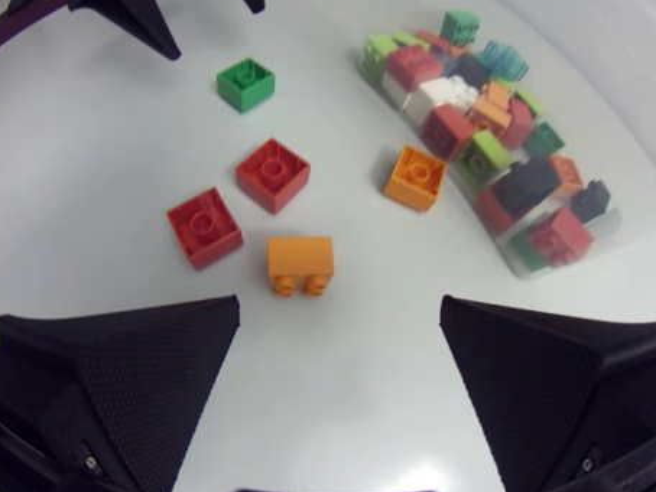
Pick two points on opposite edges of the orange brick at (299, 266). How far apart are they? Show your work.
Physical size: about 3.1 cm
Opposite edges: (266, 266), (333, 266)
Size in pixels = 333 - 266 = 67 px
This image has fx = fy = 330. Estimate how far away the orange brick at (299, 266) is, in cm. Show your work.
Distance = focal length * physical size / size in pixels = 330 * 3.1 / 67 = 15.3 cm
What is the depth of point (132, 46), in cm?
24.7
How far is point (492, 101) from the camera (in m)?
0.164
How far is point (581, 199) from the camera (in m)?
0.136
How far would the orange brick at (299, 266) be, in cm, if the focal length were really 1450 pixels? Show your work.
Distance = focal length * physical size / size in pixels = 1450 * 3.1 / 67 = 67.1 cm
